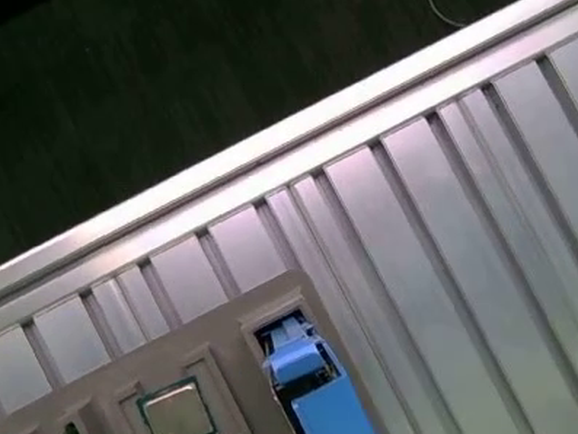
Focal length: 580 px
Query: which one closer to camera, the surface at (227, 185) or the surface at (13, 163)?
A. the surface at (227, 185) B. the surface at (13, 163)
Result: A
Query: which one closer to camera, the surface at (418, 91) or the surface at (0, 147)?
A. the surface at (0, 147) B. the surface at (418, 91)
Result: B
Query: which one closer to camera, the surface at (431, 26) or the surface at (222, 296)?
A. the surface at (431, 26) B. the surface at (222, 296)
Result: B
Query: What depth would a depth sensor at the camera report for the surface at (235, 32)?
A. 69.9 cm B. 121.3 cm
Result: B
Query: How distant is the surface at (235, 32) from the surface at (418, 91)?
A. 43.3 cm B. 91.8 cm
Result: B
Query: Give me the direct distance from the surface at (13, 163) to the surface at (431, 26).
A. 180.3 cm B. 92.1 cm
Result: B
